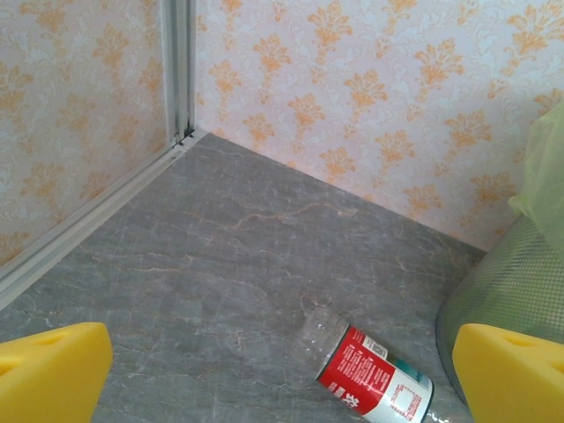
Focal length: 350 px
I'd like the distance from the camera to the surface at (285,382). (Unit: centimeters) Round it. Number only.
35
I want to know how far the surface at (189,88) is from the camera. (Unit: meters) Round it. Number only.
0.58
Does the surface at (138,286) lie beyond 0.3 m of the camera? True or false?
true
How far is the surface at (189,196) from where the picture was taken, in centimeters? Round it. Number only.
50
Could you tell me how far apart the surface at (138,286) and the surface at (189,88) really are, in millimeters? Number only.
347
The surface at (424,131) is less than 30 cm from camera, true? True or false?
false
